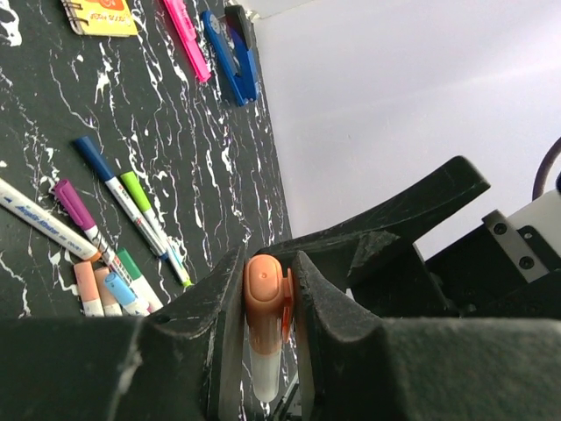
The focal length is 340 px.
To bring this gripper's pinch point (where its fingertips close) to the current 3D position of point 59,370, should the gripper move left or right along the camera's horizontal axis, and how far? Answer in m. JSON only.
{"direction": "left", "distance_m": 0.017}

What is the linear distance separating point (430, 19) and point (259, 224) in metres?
0.518

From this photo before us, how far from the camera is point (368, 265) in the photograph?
19.1 centimetres

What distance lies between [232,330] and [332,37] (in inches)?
30.00

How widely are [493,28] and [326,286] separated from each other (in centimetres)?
75.1

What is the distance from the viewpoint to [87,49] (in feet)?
1.008

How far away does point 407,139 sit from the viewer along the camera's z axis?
2.289 ft

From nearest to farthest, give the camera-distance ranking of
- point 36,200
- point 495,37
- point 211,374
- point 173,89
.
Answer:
point 211,374 < point 36,200 < point 173,89 < point 495,37

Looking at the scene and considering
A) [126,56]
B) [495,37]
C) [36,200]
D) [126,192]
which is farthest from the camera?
[495,37]

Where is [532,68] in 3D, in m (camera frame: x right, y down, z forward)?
(0.468, -0.261, 0.614)

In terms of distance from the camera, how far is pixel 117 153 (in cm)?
32.3

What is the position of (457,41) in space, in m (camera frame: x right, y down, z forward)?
(0.350, -0.327, 0.650)

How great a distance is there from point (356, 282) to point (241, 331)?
10.1 cm

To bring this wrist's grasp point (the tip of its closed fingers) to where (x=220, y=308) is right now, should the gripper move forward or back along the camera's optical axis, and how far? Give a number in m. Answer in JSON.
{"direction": "back", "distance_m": 0.065}

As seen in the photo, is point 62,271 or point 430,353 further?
point 62,271

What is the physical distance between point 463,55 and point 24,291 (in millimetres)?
762

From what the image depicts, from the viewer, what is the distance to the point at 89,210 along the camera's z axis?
0.287 metres

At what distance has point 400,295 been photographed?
18.9cm

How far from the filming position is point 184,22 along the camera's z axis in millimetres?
443

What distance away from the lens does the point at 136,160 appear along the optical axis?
0.346 m

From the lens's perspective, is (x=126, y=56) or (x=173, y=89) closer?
(x=126, y=56)

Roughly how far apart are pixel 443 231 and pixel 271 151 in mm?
388

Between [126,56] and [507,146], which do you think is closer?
[126,56]

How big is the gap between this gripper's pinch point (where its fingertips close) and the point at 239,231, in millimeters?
387

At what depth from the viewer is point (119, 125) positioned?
0.332 m

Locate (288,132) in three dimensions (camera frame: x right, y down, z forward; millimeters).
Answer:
(33, -180, 777)

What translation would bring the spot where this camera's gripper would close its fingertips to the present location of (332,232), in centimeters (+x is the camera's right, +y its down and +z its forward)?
(3.1, -0.9, 2.2)
